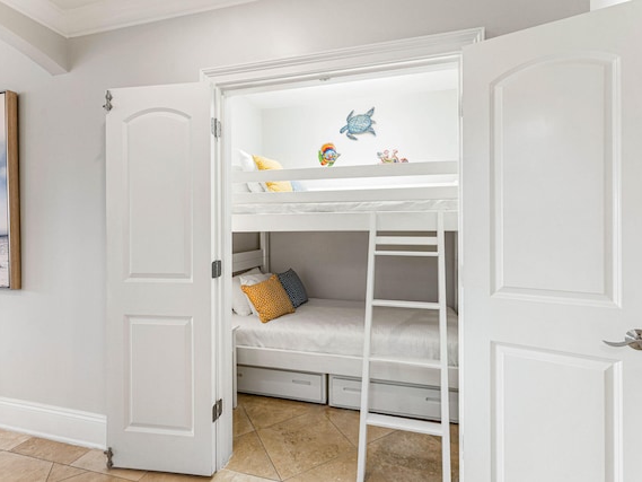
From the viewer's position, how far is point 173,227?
1.97 m

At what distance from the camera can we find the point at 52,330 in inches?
95.9

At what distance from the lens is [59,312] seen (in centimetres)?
241

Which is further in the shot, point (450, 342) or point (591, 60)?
point (450, 342)

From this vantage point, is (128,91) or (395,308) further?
(395,308)

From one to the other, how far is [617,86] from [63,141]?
2.90 m

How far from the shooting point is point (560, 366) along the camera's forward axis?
1.33m

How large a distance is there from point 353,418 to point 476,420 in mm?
1273

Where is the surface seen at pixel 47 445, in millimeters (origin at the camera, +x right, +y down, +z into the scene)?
(-1721, 1290, 2358)

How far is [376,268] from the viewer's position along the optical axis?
154 inches

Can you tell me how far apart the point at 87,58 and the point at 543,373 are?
297 cm

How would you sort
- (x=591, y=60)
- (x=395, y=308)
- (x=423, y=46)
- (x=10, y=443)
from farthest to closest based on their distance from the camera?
(x=395, y=308), (x=10, y=443), (x=423, y=46), (x=591, y=60)

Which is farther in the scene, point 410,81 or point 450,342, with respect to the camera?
point 410,81

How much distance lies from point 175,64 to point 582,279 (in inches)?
89.2

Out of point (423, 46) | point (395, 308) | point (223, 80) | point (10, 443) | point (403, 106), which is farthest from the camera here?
point (403, 106)

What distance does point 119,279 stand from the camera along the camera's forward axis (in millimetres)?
2050

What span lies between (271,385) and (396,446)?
43.7 inches

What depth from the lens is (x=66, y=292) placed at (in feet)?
7.83

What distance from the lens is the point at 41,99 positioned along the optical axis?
2407 millimetres

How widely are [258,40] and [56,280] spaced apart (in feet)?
6.44

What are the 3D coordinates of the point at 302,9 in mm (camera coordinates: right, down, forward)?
(-90, -1181, 1845)

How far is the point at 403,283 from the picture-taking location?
384 cm

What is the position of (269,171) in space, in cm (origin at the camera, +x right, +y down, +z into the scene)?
(-39, -53, 273)
